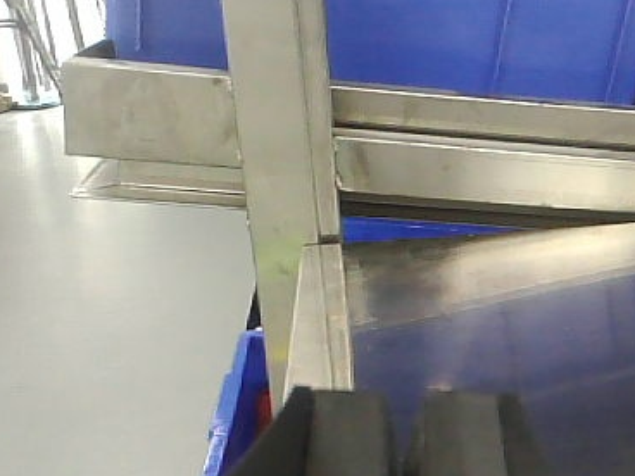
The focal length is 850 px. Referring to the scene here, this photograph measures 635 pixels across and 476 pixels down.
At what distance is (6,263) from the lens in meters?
2.48

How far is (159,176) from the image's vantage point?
2.126 ft

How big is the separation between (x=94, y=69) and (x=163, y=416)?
3.736 feet

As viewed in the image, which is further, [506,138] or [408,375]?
[506,138]

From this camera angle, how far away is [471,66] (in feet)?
2.26

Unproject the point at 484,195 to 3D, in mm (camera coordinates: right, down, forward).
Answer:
(118, -30, 596)

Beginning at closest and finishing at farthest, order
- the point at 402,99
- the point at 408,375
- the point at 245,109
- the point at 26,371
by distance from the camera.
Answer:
the point at 408,375
the point at 245,109
the point at 402,99
the point at 26,371

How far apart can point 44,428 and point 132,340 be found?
351 mm

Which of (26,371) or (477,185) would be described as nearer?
(477,185)

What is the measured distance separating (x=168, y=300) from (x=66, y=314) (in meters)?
0.24

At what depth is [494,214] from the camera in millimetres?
618

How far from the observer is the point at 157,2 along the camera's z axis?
2.188 feet

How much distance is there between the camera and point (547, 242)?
22.62 inches

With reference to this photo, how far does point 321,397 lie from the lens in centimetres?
11.9

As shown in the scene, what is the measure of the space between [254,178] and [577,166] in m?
0.22

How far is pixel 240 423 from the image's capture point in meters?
0.94

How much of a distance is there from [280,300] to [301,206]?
73 millimetres

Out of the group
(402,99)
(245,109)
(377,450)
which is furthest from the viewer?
(402,99)

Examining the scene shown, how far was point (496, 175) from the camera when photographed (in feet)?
1.94

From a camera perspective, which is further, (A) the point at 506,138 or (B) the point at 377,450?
(A) the point at 506,138

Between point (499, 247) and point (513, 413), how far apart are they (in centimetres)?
47.6

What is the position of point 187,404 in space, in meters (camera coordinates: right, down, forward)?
(-0.250, 0.324, 1.677)

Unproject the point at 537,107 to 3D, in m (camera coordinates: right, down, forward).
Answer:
(0.160, -0.095, 0.614)
